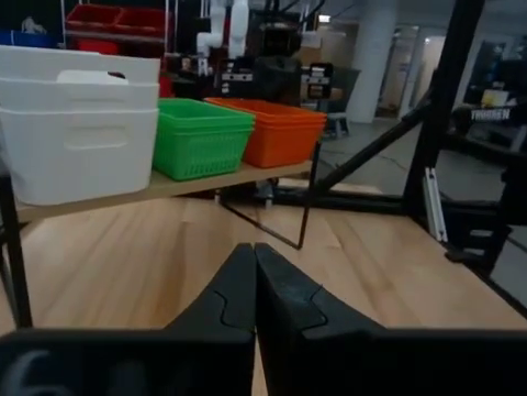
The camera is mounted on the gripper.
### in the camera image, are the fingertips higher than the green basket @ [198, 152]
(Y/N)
N.

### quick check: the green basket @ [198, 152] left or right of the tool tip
Left.

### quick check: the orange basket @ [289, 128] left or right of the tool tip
Right.

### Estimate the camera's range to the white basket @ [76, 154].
31.6 cm.

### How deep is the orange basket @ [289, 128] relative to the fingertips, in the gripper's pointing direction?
36.7 cm.

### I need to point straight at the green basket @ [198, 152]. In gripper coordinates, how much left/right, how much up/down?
4.0 cm left, 2.9 cm down.

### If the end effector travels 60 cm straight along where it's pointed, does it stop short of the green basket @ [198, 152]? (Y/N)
N.

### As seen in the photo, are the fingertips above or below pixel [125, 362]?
Above.

